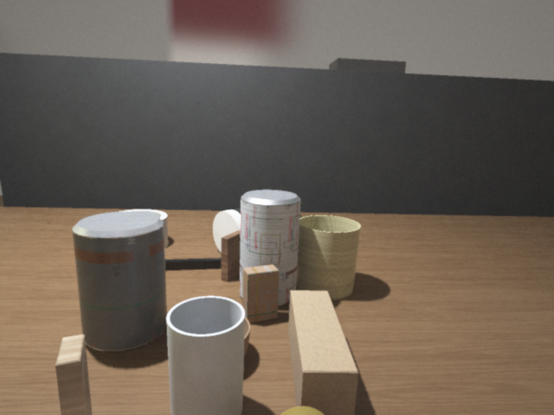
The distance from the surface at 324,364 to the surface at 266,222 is 6.5 inches.
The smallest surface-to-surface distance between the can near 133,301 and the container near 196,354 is 2.7 inches.
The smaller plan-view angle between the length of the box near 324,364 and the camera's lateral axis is 88°.
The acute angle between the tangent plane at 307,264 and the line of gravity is 2°.
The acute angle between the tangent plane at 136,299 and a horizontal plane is 90°.
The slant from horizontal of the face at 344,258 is 89°.
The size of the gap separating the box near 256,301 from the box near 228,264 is 3.3 inches.
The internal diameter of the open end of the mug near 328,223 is 2.9 inches.
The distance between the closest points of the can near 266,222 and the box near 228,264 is 1.1 inches.
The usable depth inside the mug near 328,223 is 3.1 inches.
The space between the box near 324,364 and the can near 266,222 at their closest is 1.9 inches.
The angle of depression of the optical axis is 13°.
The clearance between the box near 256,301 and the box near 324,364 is 1.2 inches.
